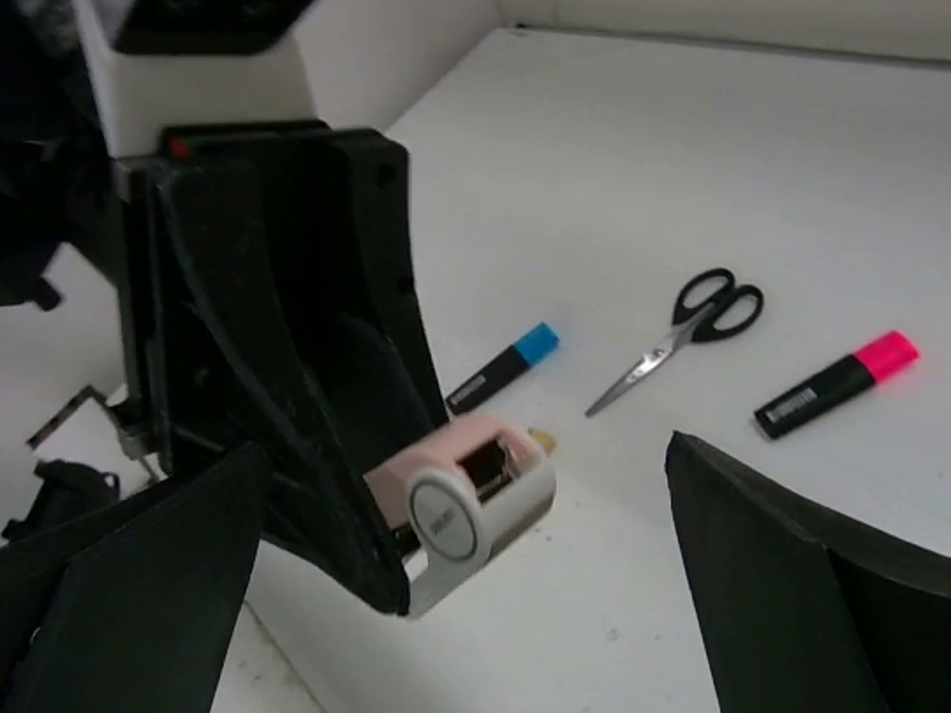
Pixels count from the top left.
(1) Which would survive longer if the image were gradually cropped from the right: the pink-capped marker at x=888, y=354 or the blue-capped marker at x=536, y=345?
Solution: The blue-capped marker.
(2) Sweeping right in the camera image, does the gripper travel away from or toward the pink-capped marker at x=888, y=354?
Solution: Toward.
